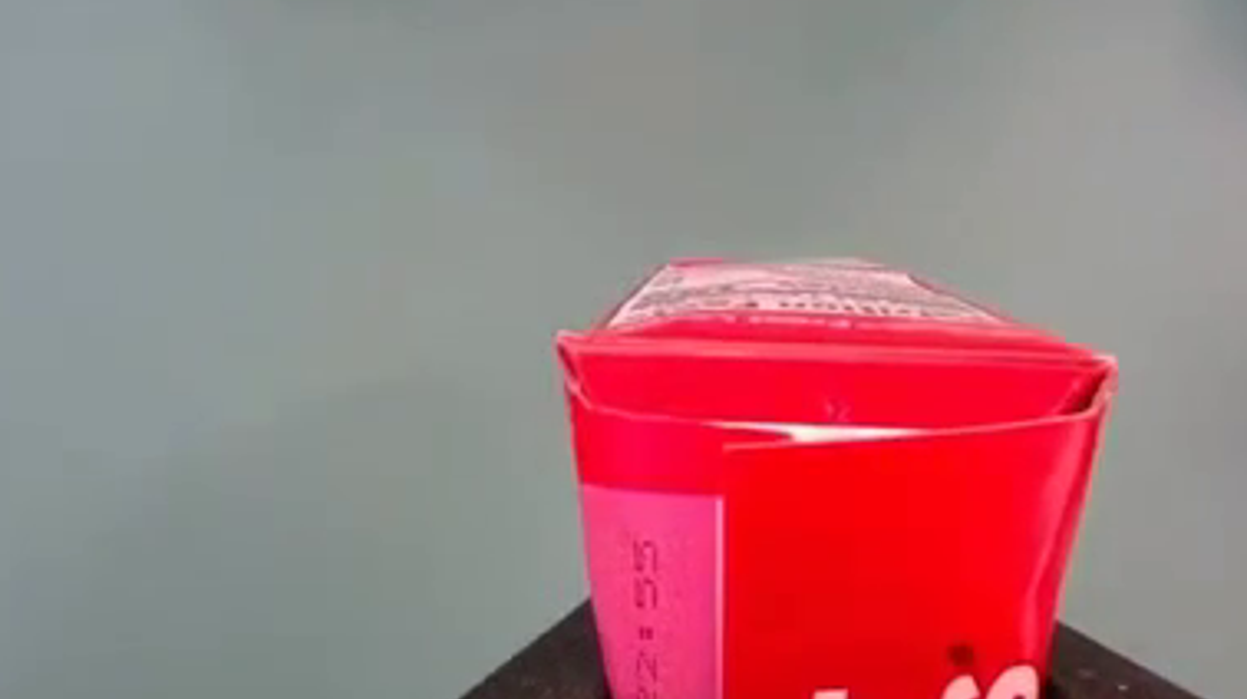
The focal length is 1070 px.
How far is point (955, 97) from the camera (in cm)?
40.1
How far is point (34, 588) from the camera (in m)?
0.220
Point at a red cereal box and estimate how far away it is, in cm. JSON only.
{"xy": [839, 430], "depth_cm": 7.4}
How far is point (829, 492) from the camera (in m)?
0.071
